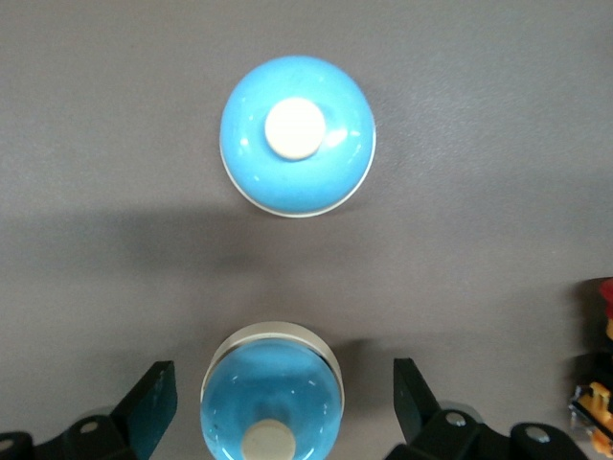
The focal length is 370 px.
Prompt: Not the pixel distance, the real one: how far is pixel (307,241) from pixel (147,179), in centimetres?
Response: 8

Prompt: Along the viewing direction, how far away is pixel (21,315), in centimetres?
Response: 17

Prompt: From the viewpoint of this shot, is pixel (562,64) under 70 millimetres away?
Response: No.

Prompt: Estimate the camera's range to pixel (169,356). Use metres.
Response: 0.17

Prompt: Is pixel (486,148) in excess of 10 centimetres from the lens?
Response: Yes.

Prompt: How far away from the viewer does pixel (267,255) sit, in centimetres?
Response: 17

